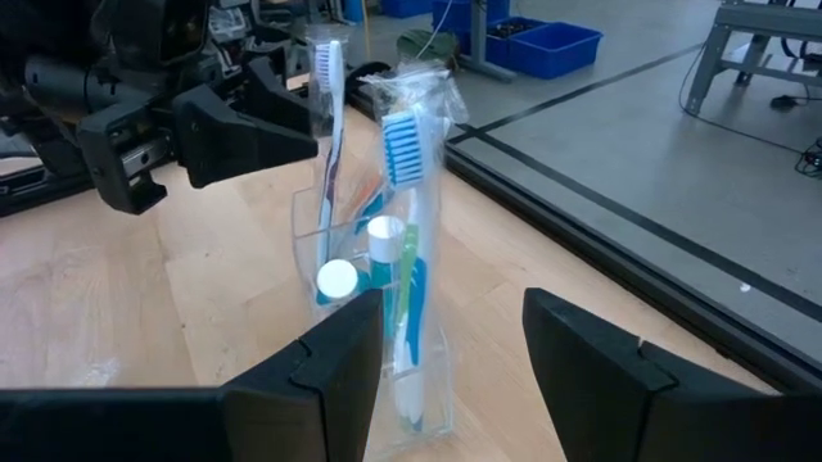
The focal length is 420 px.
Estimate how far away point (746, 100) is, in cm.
235.1
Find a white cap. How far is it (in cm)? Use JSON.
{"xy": [338, 277], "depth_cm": 23.2}
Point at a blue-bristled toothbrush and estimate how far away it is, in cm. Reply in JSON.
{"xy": [406, 136], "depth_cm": 14.6}
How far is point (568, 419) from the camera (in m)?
0.08
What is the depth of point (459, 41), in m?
2.98
